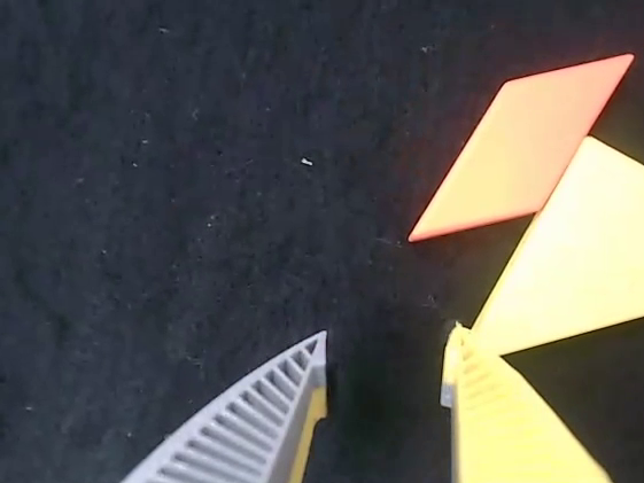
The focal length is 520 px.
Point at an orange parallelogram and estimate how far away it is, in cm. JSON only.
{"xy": [517, 155], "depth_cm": 13.9}
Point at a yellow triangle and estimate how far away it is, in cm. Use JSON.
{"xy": [623, 246], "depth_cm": 13.5}
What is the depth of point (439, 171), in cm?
14.3
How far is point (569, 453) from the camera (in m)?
0.088
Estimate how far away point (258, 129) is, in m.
0.144
